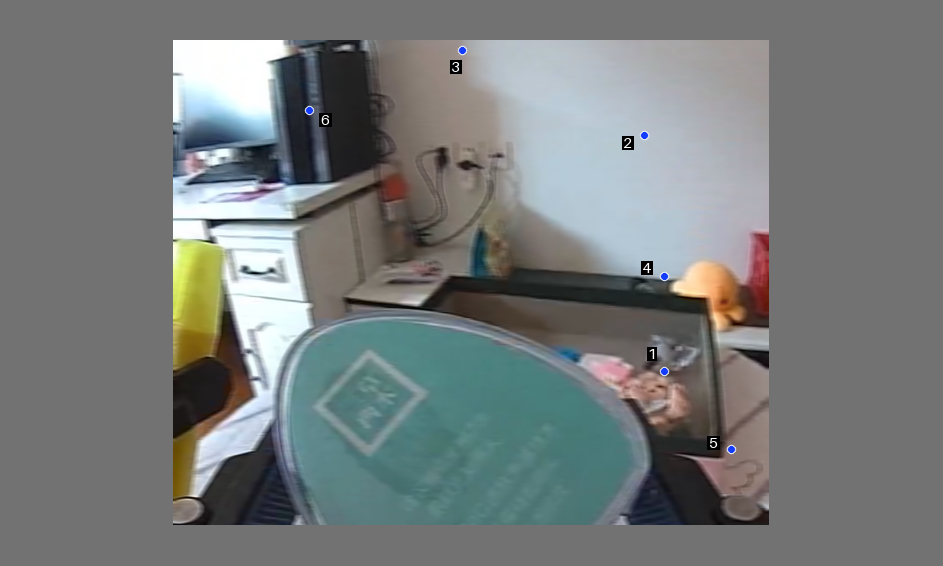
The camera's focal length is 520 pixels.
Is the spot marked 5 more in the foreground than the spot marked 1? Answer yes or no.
yes

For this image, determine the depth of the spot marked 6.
I'd estimate 1.31 meters.

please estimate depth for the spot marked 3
Roughly 1.46 meters.

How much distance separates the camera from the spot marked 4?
Somewhere near 1.50 meters.

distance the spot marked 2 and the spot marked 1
Around 1.08 meters.

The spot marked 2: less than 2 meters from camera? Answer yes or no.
yes

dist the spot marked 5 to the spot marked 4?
I get 1.20 meters.

